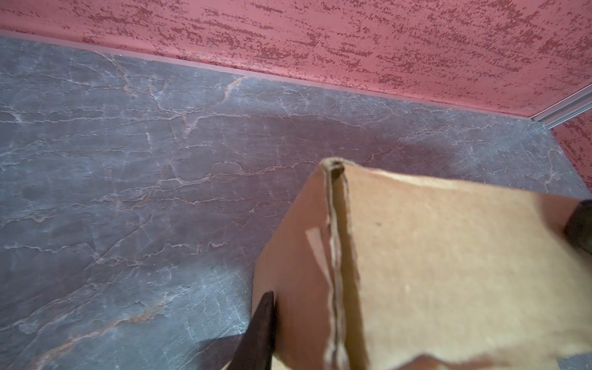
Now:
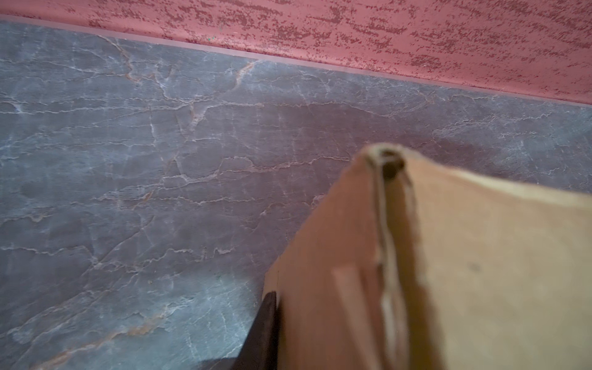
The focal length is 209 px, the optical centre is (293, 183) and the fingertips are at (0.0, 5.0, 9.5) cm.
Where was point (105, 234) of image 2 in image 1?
[106, 232]
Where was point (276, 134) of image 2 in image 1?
[262, 141]
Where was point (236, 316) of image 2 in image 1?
[229, 301]
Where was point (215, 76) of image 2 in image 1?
[206, 90]
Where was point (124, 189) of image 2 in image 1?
[123, 191]
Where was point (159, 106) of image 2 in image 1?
[154, 116]
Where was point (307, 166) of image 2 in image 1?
[290, 170]
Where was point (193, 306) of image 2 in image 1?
[190, 294]
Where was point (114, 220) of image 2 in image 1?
[114, 220]
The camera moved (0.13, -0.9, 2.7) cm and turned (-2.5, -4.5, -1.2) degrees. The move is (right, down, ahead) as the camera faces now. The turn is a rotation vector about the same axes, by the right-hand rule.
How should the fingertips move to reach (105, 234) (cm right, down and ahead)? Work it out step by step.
Same point in image 1: (106, 232)
Lens distortion: small
With the camera's turn undone = (106, 232) rotated by (2.5, 4.5, 1.2) degrees = (134, 216)
Disparity in x = 134 - 105 = 29 px
Pixels from centre = 134 - 293 = -159 px
Depth = (focal length * move right - pixels from centre * move ahead) / disparity = (209 * 0.13 - (-159) * 2.7) / 29 = (27.17 - (-429.3)) / 29 = 456.47 / 29 = 15.7 cm
Right of the camera ~ -14.2 cm
Down from the camera ~ 3.6 cm
Offset = (right, down, depth) - fingertips = (-14.2, 3.6, 15.7) - (0.0, 5.0, 9.5) = (-14.2, -1.4, 6.2) cm
Between the fingers? no
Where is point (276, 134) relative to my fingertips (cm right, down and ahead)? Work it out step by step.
Same point in image 1: (262, 141)
Lens distortion: small
With the camera's turn undone = (262, 141) rotated by (2.5, 4.5, 1.2) degrees = (279, 131)
Disparity in x = 279 - 276 = 3 px, too small to triangulate
Depth by eye ~ 21.9 cm
Right of the camera ~ -1.8 cm
Down from the camera ~ -4.8 cm
Offset = (right, down, depth) - fingertips = (-1.8, -4.8, 21.9) - (0.0, 5.0, 9.5) = (-1.8, -9.8, 12.4) cm
Between the fingers? no
